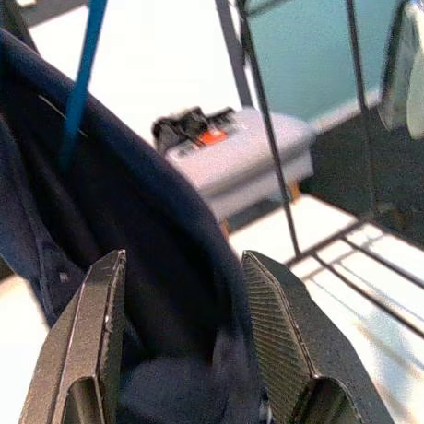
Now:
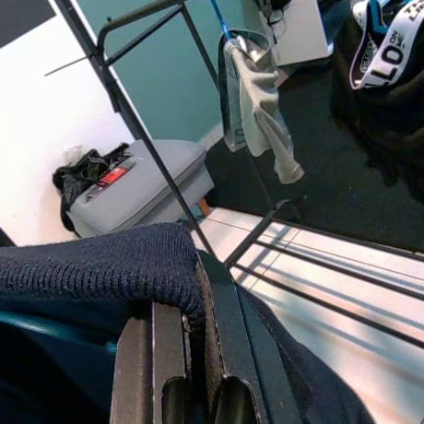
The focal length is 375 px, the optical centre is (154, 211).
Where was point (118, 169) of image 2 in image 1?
[218, 132]
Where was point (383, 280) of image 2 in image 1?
out of view
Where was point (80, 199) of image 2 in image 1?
[174, 153]
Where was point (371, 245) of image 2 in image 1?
out of view
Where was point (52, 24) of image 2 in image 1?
out of view
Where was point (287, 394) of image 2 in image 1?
on the gripper
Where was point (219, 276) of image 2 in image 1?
on the gripper
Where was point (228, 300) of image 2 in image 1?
on the gripper
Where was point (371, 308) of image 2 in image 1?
out of view
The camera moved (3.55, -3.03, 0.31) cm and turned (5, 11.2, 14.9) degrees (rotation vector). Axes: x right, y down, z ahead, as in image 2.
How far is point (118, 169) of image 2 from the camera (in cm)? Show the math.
In image 1: (218, 132)
Lens distortion: small
With the camera's turn undone = (218, 132) rotated by (-5, -11.2, -14.9) degrees = (127, 162)
Parallax in x = 127 - 118 = 9 px, too small to triangulate
Estimated depth: about 145.7 cm
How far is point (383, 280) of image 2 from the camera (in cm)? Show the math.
In image 1: out of view, so can't triangulate
Estimated depth: about 93.3 cm
